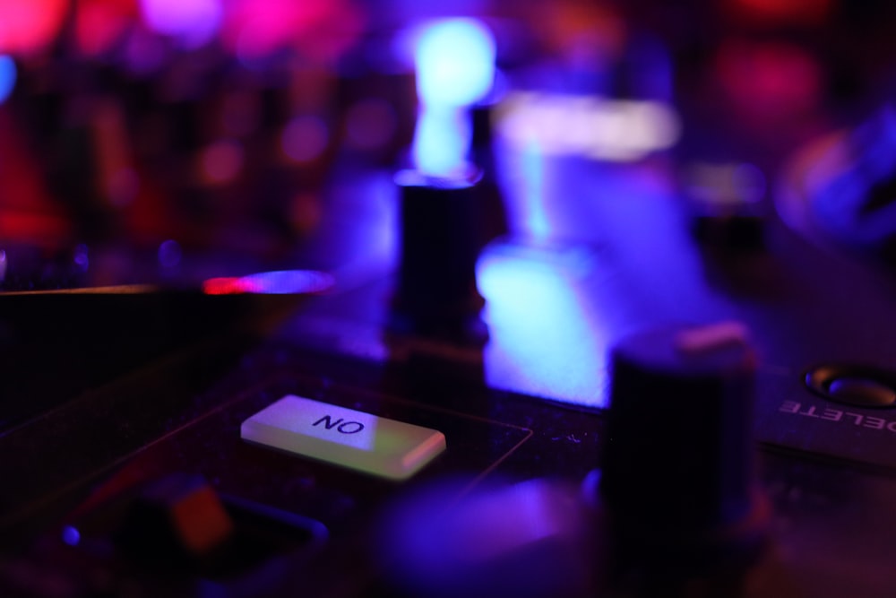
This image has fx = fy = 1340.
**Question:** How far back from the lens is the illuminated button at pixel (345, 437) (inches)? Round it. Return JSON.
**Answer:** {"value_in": 4}

